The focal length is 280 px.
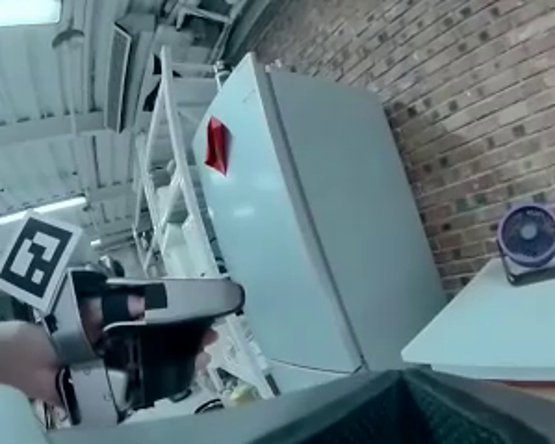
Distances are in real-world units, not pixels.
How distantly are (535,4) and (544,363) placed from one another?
99.7cm

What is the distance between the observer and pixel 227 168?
87.9 centimetres

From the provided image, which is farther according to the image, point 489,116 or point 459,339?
point 489,116

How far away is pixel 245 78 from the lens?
0.72 m

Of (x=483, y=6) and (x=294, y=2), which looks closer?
(x=483, y=6)

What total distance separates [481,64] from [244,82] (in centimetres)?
73.7

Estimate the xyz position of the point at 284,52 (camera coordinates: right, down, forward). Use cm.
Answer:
(-1.6, -95.1, 153.3)

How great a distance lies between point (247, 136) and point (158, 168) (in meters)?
1.45

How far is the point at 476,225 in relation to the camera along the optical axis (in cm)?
80.1

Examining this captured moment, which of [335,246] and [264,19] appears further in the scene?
[264,19]

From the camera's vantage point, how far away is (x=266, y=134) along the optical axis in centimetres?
68.5

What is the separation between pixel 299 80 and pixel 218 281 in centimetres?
70.6

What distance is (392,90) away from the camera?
39.10 inches

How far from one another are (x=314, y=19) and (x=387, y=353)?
60.23 inches

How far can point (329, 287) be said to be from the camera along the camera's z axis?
25.61 inches

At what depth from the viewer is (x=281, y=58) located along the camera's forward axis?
1.57 metres

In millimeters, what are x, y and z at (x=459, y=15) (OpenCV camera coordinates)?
(543, -733, 700)

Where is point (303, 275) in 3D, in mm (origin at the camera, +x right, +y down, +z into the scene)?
(57, 127, 672)

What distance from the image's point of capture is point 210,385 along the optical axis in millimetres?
2021

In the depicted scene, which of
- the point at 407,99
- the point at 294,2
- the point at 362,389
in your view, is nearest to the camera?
the point at 362,389

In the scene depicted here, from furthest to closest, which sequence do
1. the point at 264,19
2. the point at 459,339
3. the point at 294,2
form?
the point at 264,19, the point at 294,2, the point at 459,339

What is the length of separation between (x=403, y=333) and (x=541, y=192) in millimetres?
624

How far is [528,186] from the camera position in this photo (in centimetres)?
62.4
